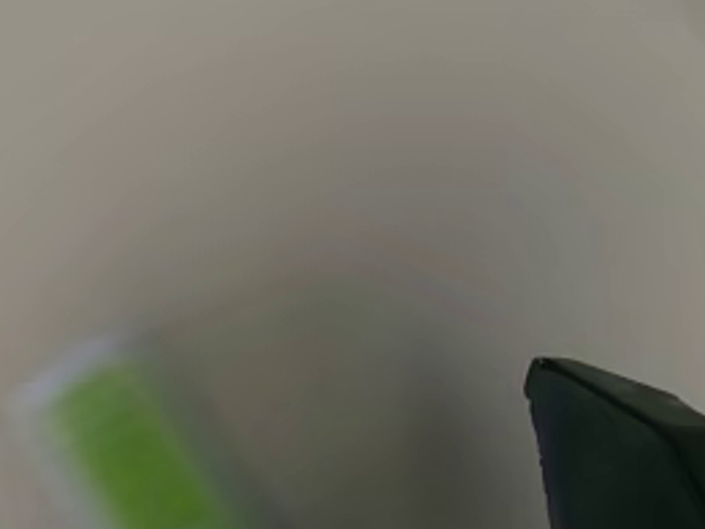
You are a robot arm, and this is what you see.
Estimate depth: the spot at x=367, y=343.
A) 7.6 inches
B) 3.3 inches
C) 2.2 inches
D) 5.0 inches
A
Please report the distance between the lens and the spot at x=356, y=80.
A) 8.0 inches
B) 3.7 inches
C) 17.7 inches
A
Is the spot at x=587, y=131 further back in the scene than the spot at x=603, y=451?
A) Yes
B) No
A
What's the range from the camera to the spot at x=622, y=120?
A) 7.7 inches
B) 4.5 inches
A
What is the distance between the camera and the spot at x=348, y=55?
A) 8.1 inches
B) 15.8 inches
A
How far away from the viewer does the spot at x=549, y=343 sit?
A) 3.0 inches
B) 4.7 inches
C) 7.4 inches
C
How far is the spot at x=603, y=451 to the spot at x=367, y=343?
A) 1.9 inches
B) 3.5 inches
C) 6.2 inches
D) 11.0 inches
B
